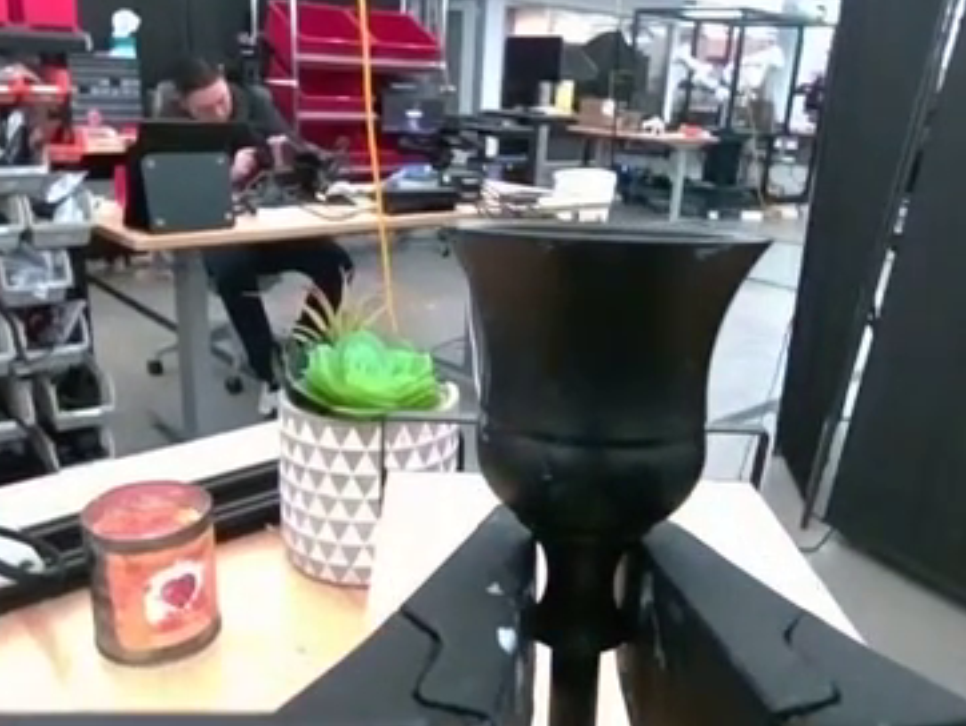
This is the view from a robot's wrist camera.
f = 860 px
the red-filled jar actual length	10.8 cm
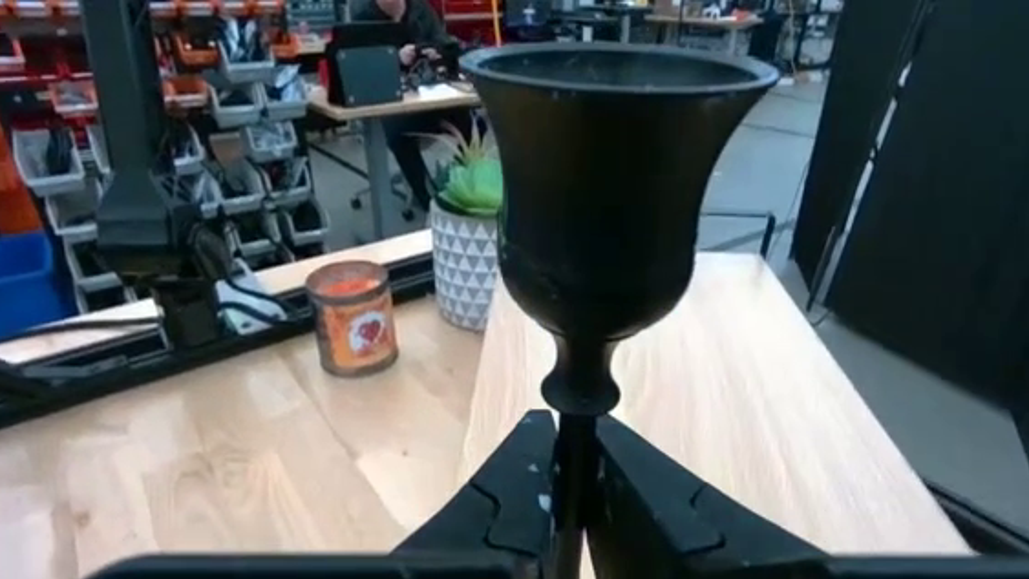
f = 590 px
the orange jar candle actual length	11.1 cm
